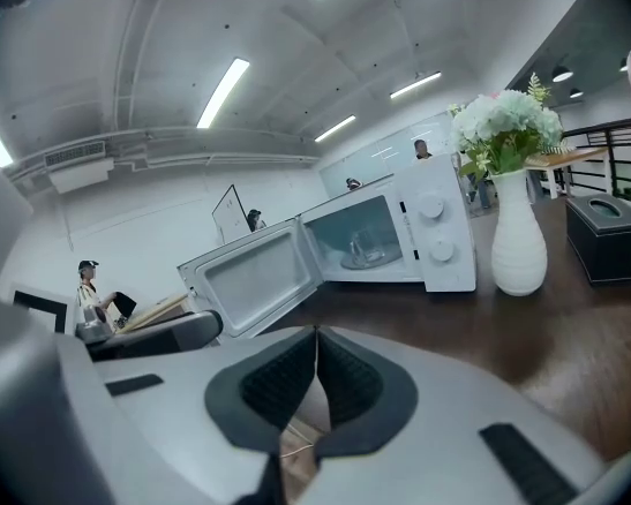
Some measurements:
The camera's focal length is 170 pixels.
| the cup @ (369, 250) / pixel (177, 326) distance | 44.0 cm |
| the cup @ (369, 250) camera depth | 46.3 cm |
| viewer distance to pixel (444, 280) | 28.0 cm |
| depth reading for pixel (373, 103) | 382.0 cm |
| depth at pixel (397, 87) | 320.2 cm |
